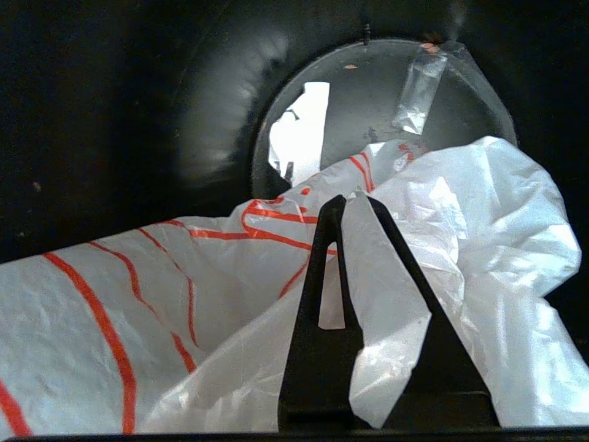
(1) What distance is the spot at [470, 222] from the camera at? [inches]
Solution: 5.6 inches.
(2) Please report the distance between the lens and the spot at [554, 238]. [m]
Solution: 0.138 metres.
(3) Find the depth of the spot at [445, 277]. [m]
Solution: 0.128 metres.
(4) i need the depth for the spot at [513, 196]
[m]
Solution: 0.147 metres.
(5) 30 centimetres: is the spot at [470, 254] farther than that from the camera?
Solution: Nope.
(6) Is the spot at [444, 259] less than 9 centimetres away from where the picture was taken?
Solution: Nope.
